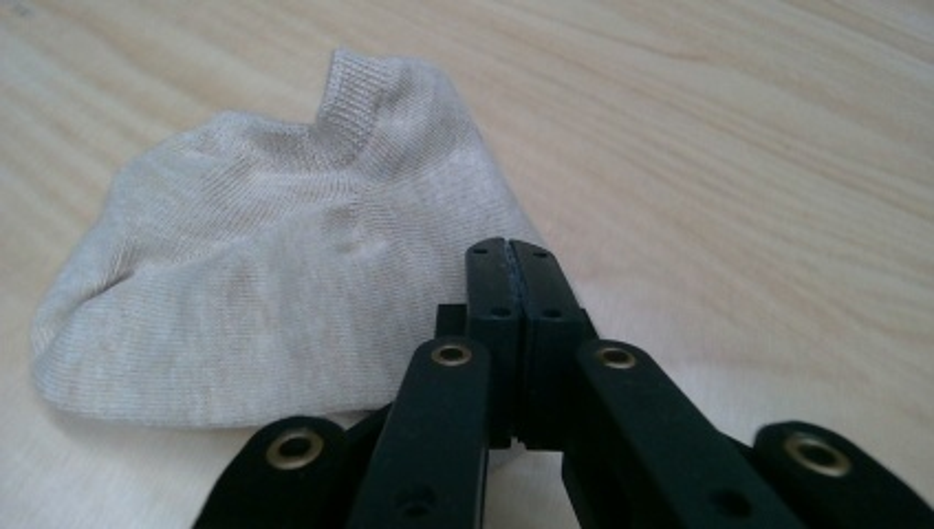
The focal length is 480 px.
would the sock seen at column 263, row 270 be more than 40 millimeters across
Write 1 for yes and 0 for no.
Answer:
1
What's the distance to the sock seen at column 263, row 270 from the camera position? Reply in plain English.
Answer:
Around 93 millimeters.
